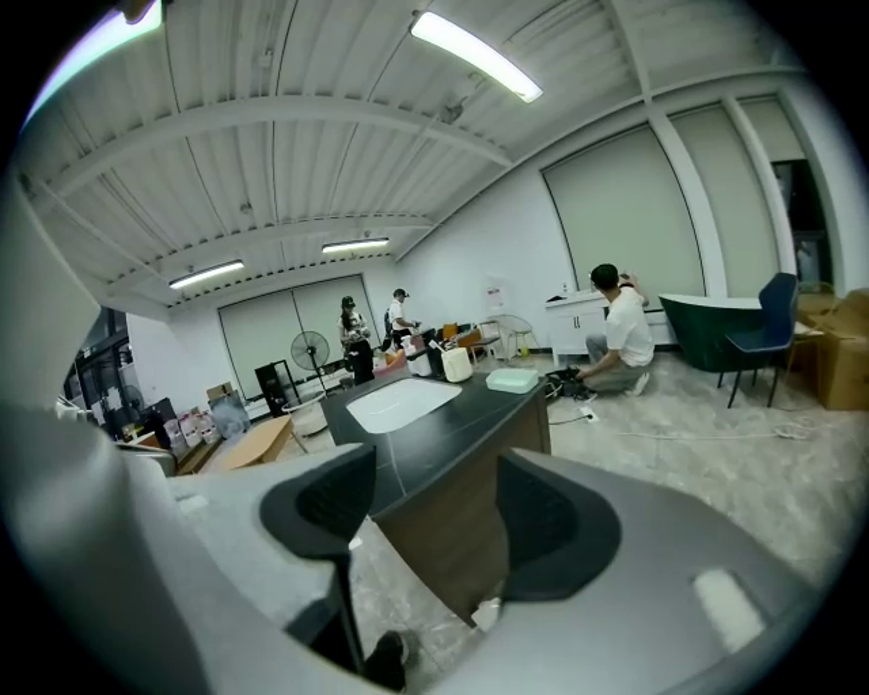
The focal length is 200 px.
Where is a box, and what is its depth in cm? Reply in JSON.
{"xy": [513, 382], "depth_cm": 46.5}
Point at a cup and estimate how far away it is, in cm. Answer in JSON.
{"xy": [458, 364], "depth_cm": 61.3}
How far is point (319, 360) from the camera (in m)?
3.755
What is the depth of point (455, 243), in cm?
360.6
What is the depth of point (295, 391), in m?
3.627
